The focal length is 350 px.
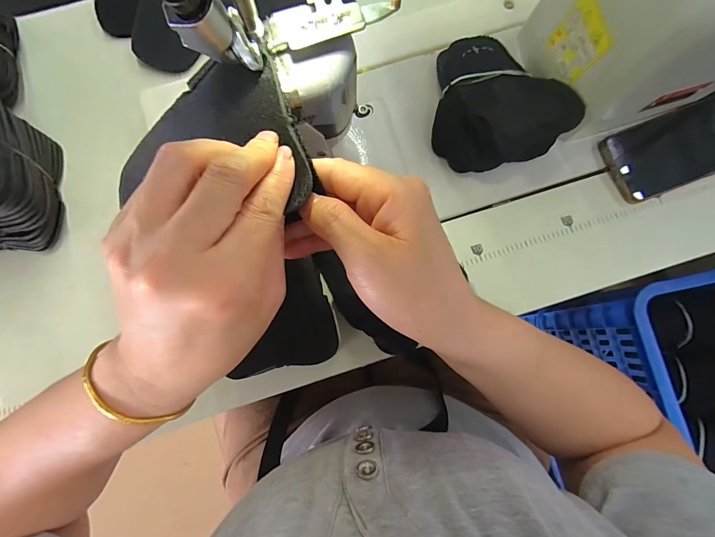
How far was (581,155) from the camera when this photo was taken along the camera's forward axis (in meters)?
0.37

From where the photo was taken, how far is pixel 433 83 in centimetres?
36.7

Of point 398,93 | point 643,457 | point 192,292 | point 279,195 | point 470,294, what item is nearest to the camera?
point 192,292

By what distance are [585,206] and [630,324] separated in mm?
272

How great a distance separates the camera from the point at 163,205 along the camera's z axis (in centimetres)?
13.6

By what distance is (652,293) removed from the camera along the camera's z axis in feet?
1.62

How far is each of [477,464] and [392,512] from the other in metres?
0.06

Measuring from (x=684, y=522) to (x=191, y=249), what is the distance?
272 mm

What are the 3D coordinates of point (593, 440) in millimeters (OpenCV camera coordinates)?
(164, 119, 243)

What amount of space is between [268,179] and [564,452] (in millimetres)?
285

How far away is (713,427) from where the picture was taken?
2.230 feet

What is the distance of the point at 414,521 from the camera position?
170mm

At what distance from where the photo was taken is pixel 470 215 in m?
0.37

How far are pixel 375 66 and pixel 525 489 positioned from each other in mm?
388

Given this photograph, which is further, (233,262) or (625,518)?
(625,518)

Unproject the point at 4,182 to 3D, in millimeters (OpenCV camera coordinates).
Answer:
(-316, -77, 312)

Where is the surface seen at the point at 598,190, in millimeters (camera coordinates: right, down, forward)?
(253, -82, 366)

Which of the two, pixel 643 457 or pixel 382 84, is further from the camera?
pixel 382 84

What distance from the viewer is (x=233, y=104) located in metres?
0.19

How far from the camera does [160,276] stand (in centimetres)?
12.5

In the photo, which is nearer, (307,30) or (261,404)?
(307,30)

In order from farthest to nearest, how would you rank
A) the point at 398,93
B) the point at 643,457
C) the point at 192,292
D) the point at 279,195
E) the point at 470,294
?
the point at 398,93 > the point at 643,457 > the point at 470,294 > the point at 279,195 > the point at 192,292

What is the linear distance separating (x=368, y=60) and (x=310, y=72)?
0.717 ft
